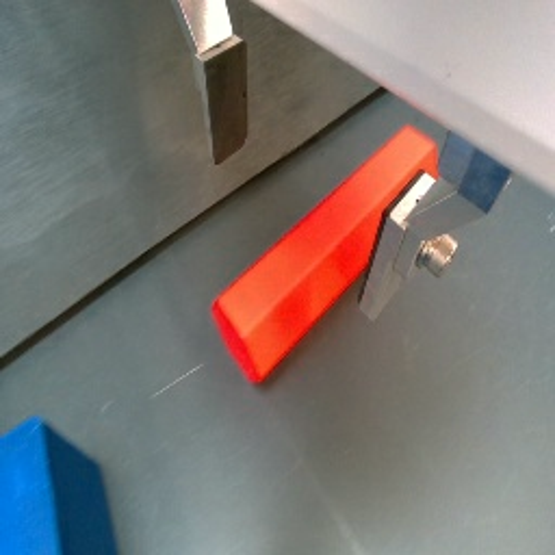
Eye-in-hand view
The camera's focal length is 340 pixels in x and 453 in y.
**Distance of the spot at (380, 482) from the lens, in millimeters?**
153 mm

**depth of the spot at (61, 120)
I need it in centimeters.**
19.0 cm

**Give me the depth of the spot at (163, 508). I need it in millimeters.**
153 mm

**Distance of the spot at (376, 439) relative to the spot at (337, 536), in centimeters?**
3.8 cm

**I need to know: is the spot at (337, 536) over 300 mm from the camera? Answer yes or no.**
No

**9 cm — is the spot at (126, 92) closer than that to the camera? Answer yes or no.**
No

